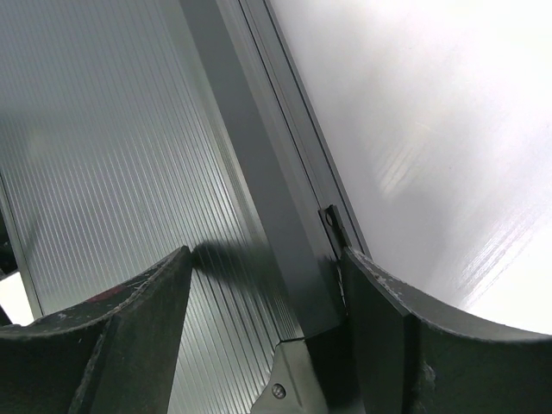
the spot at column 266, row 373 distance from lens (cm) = 13.0
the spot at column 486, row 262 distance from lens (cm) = 17.7
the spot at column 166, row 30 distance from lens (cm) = 13.1
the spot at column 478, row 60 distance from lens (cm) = 16.9
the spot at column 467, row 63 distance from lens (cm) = 17.2
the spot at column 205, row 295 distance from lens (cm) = 14.0
